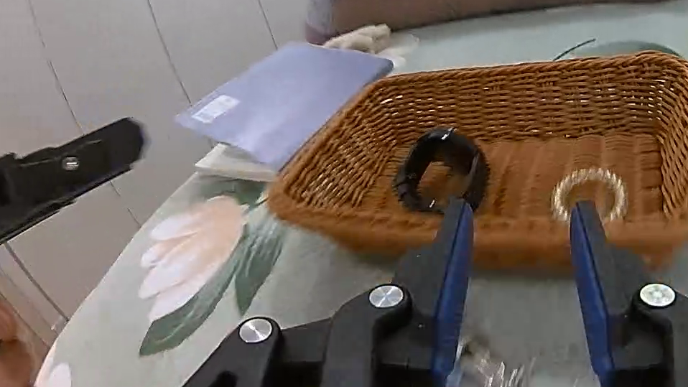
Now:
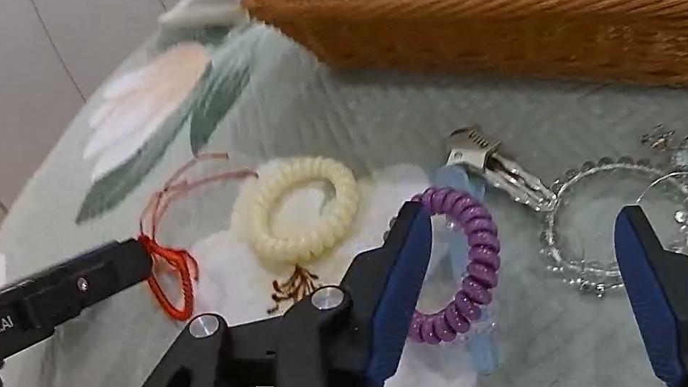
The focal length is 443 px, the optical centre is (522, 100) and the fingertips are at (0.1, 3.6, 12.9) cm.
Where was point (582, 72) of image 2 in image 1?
[543, 270]
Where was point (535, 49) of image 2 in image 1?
[504, 255]
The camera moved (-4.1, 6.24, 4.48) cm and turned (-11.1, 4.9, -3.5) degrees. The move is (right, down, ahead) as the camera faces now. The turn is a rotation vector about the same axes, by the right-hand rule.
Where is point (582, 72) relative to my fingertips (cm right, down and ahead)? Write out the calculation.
Same point in image 1: (543, 270)
Lens distortion: too large to triangulate
Depth ≈ 21.3 cm
Right of the camera = (x - centre x) · depth / focal length = (582 - 522) · 21.3 / 443 = 2.9 cm
Down from the camera = (y - centre y) · depth / focal length = (72 - 100) · 21.3 / 443 = -1.3 cm
From the fingertips = (right, down, depth) - fingertips = (2.9, -1.3, 21.3) - (0.1, 3.6, 12.9) = (2.8, -4.9, 8.4) cm
Between the fingers? no
